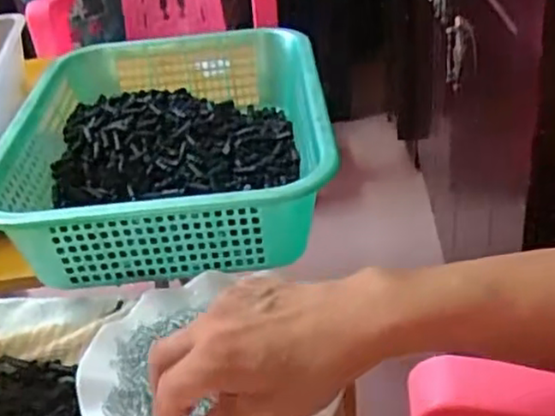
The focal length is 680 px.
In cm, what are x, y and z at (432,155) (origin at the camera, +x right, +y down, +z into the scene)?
(37.5, -12.7, 163.6)

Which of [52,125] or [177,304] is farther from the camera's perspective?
[52,125]

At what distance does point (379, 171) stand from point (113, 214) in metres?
1.374

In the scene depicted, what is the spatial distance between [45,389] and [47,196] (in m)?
0.235

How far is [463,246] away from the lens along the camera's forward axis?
145.7 centimetres

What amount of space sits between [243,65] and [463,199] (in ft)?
2.354

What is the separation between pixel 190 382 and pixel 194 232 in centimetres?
21.2

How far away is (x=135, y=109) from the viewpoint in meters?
0.753

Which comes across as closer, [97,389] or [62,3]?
[97,389]

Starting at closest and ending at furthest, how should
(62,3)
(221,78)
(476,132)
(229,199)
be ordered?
(229,199)
(221,78)
(476,132)
(62,3)

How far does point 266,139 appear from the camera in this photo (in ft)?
2.469

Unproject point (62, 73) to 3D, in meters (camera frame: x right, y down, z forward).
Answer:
(-0.253, -0.158, 0.819)

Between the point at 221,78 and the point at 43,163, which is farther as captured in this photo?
the point at 221,78

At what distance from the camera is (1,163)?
0.617 m

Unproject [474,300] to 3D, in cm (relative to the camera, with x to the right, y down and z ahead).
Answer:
(11.1, 5.2, 38.0)

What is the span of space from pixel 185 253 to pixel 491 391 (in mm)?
265

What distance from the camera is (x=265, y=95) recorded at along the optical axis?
859 millimetres

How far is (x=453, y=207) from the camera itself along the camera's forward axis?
4.635ft

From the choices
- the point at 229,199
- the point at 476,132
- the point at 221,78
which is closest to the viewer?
the point at 229,199

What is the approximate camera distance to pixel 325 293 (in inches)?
15.15

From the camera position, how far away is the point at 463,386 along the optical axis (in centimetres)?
45.3

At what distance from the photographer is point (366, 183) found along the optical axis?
70.80 inches

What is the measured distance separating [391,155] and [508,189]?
1.714 feet
